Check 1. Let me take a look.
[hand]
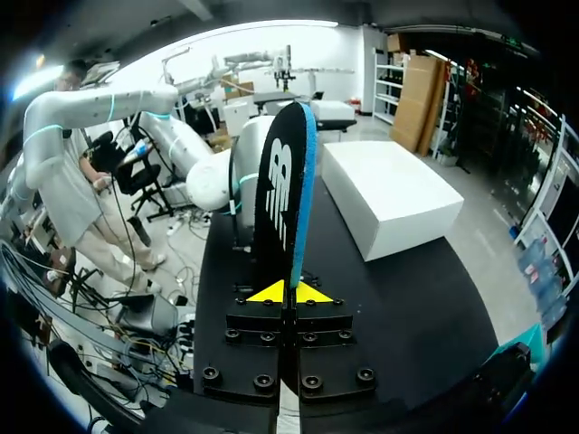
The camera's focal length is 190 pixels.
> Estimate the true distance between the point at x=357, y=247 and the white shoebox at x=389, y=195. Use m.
About 0.16 m.
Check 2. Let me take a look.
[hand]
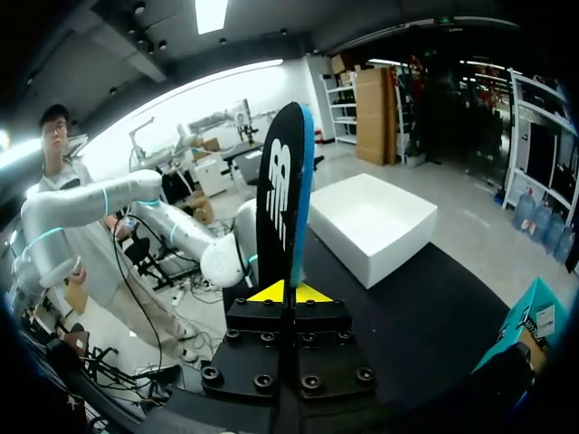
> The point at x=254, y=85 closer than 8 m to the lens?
Yes
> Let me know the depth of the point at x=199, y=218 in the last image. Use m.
2.54 m.
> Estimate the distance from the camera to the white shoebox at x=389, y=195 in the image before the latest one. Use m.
Roughly 0.38 m from the viewpoint.
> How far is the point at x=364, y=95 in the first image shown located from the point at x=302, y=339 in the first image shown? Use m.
About 5.13 m.
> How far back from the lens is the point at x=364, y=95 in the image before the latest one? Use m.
About 3.84 m.
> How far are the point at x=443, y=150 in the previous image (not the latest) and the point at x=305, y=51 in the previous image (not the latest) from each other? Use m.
Best guess: 3.48 m.
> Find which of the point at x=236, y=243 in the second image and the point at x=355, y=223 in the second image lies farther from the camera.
It would be the point at x=355, y=223 in the second image.
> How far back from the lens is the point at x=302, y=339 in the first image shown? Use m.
About 0.07 m.
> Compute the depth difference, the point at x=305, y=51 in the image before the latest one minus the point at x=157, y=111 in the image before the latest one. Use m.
It's 2.73 m farther away.
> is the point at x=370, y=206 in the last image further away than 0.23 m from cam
Yes
